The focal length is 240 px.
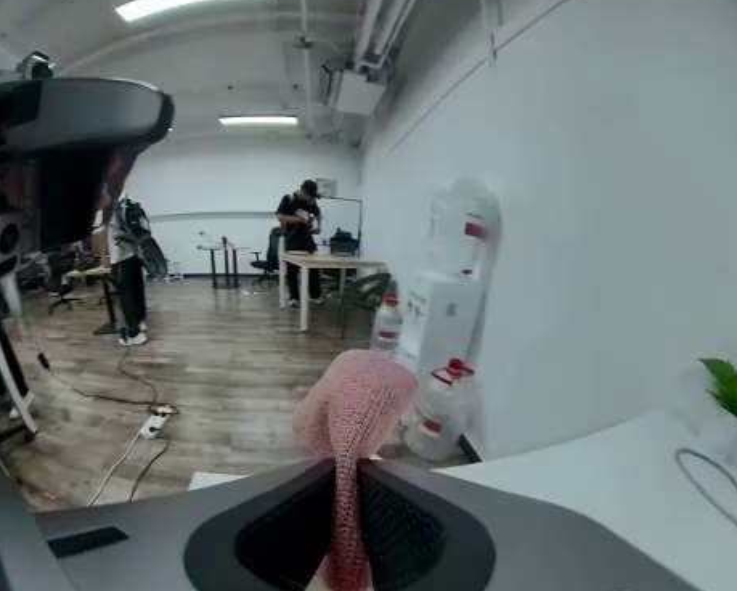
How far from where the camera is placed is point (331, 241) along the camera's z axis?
442.0 cm

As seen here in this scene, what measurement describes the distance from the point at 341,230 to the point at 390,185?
1948mm

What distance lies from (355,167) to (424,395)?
16.550ft

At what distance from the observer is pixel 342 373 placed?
12.4 centimetres

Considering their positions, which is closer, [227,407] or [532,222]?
[532,222]

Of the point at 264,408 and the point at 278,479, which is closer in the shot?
the point at 278,479

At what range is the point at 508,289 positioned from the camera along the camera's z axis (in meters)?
1.021

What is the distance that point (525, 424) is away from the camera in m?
0.792

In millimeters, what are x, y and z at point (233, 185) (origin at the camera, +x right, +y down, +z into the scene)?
(-2774, -2413, 4638)

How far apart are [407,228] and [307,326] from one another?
1.483 meters

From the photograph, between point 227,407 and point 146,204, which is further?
point 146,204

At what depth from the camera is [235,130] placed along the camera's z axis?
13.872 feet

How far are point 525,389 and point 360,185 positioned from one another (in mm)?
4825

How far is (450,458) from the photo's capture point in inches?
41.89

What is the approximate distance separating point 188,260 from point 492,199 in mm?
5818

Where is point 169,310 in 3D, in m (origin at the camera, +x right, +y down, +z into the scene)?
(-2.679, 0.110, 2.718)

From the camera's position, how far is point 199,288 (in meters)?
4.013

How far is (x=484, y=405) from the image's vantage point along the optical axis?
3.471 feet

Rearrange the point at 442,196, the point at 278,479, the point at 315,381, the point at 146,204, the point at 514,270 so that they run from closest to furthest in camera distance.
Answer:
the point at 278,479
the point at 514,270
the point at 442,196
the point at 315,381
the point at 146,204

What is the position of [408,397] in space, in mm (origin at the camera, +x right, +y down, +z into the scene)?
(23, 55, 125)

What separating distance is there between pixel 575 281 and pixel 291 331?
239.8 cm

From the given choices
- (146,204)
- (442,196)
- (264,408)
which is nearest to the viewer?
(442,196)

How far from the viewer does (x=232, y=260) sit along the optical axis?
464.2 cm
